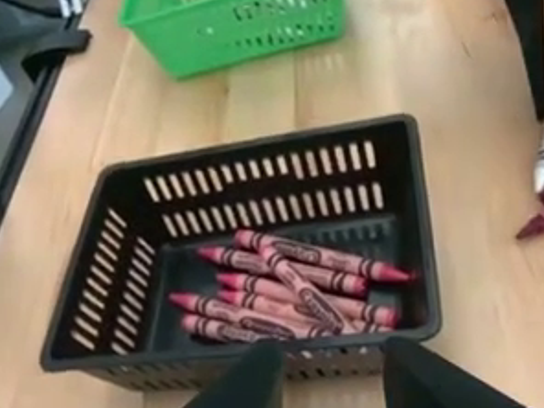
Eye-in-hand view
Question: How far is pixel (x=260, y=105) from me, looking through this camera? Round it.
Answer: 39 cm.

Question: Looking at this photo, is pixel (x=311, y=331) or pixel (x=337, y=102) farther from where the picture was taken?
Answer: Pixel (x=337, y=102).

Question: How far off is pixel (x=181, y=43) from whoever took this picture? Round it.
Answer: 41 cm.

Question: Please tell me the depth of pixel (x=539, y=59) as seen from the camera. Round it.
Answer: 30 cm.

